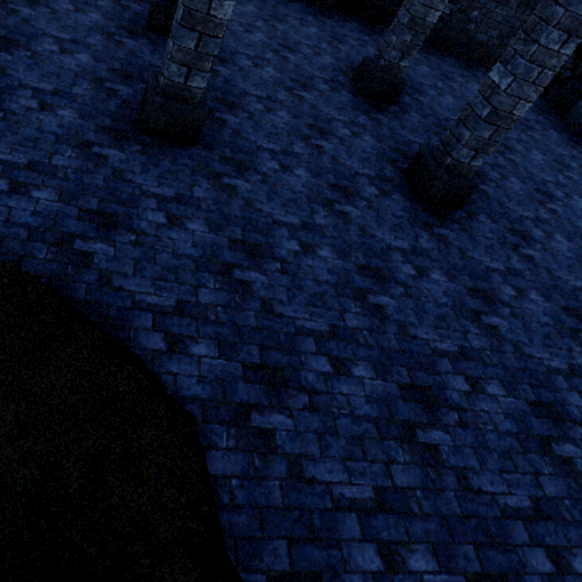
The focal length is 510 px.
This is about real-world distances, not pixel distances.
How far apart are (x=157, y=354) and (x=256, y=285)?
1329mm

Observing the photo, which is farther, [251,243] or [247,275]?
[251,243]

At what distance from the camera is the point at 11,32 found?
238 inches

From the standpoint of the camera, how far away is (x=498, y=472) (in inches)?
186

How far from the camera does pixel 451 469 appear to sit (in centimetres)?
452

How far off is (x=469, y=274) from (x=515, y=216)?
2390mm

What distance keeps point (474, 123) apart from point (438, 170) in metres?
0.73

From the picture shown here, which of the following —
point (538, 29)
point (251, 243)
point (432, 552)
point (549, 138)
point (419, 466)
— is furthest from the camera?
point (549, 138)

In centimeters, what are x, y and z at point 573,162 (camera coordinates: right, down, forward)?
(596, -282, 1162)

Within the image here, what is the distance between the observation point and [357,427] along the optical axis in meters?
4.36

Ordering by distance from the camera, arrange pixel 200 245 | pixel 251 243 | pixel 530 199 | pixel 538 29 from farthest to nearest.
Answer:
pixel 530 199 → pixel 538 29 → pixel 251 243 → pixel 200 245

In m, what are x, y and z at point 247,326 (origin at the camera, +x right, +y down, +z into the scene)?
(-0.41, 0.30, 4.54)

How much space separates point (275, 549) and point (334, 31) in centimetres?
1127

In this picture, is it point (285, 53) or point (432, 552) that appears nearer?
point (432, 552)

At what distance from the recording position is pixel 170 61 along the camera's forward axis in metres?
5.28

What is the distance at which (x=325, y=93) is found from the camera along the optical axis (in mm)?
8836

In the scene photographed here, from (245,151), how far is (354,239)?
181cm

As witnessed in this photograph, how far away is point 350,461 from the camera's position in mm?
4124

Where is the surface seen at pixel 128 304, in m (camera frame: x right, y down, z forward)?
(-1.35, 0.11, 4.12)

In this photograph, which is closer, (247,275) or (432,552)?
(432,552)

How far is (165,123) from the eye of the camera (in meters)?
5.71

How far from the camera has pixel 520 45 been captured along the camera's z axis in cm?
628

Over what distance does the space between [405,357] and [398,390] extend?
1.45 ft
